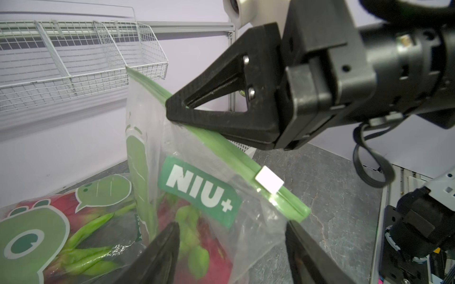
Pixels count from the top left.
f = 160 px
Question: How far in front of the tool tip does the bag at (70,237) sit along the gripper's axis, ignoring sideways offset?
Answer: 12.2 centimeters

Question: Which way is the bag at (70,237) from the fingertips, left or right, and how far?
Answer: left by 28.9 centimeters

